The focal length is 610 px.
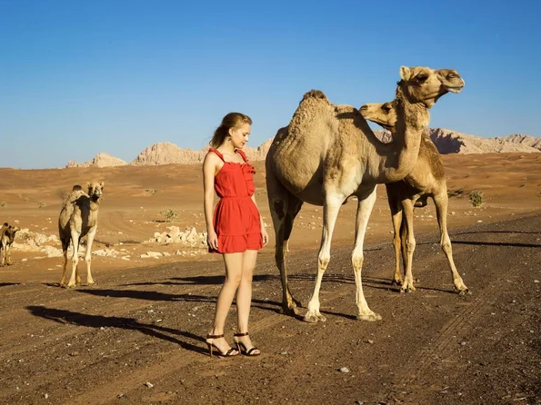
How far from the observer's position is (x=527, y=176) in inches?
2502

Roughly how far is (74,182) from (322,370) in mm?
77919

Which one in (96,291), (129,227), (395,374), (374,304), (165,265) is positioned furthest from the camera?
(129,227)

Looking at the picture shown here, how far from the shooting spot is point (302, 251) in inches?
816

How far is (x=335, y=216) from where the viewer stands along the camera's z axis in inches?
311

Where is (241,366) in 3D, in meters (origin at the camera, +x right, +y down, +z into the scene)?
(-0.29, 1.61, 5.96)

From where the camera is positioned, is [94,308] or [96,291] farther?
[96,291]

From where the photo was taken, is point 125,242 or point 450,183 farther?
point 450,183

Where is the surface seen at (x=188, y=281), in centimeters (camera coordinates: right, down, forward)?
(-178, 171, 1323)

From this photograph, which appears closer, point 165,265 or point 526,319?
point 526,319

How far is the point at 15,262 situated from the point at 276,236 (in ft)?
43.4

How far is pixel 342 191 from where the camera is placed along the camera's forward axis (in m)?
7.94

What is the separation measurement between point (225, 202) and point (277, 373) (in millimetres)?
1776

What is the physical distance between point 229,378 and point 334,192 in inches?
125

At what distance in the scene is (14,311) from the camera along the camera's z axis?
9841mm

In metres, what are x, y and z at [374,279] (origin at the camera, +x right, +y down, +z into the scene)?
(2.01, 1.49, 11.77)

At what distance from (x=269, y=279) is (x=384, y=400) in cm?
768

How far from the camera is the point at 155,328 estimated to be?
788cm

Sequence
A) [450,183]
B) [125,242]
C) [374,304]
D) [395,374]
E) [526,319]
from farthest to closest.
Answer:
[450,183] → [125,242] → [374,304] → [526,319] → [395,374]

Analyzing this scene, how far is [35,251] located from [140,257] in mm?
4862

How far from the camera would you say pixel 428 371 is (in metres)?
5.67

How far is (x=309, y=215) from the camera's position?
35.7m

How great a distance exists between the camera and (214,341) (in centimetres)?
619
